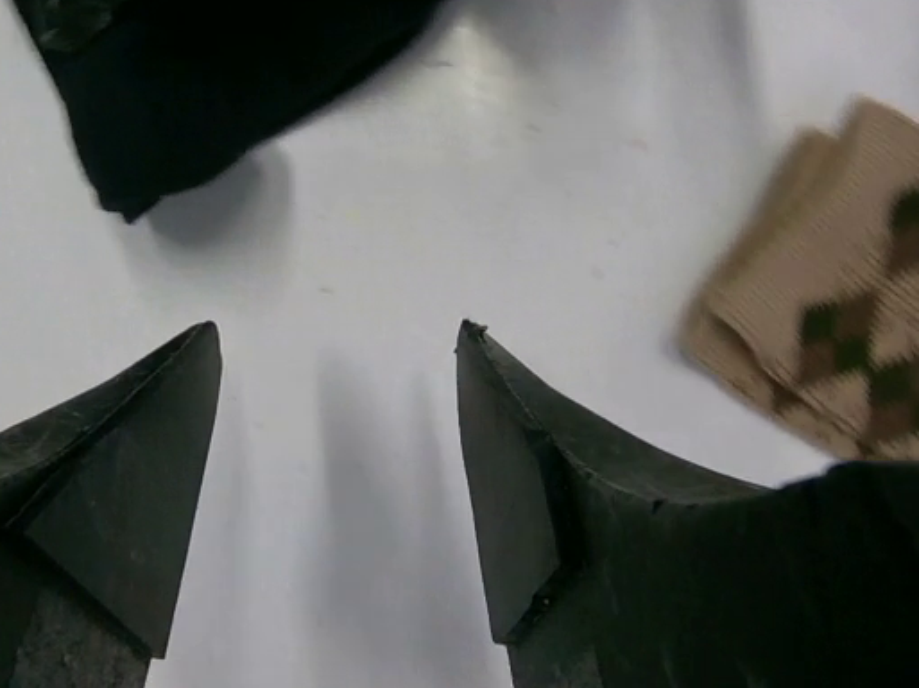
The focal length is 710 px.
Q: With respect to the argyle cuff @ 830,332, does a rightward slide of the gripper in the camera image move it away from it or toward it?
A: toward it
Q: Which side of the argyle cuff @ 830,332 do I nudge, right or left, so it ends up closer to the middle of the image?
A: right
